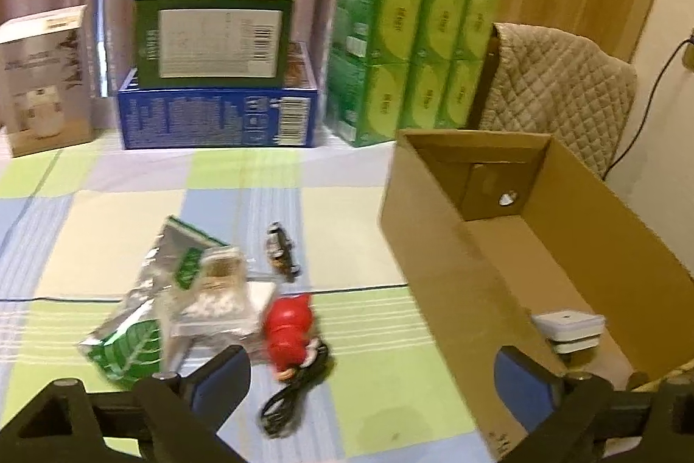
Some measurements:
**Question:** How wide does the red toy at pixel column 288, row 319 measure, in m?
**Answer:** 0.039 metres.

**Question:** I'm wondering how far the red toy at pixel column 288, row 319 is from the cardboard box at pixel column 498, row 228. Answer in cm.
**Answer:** 32.5 centimetres.

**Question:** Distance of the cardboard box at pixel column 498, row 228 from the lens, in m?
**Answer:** 0.582 metres.

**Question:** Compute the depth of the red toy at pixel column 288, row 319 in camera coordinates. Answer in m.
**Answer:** 0.373 metres.

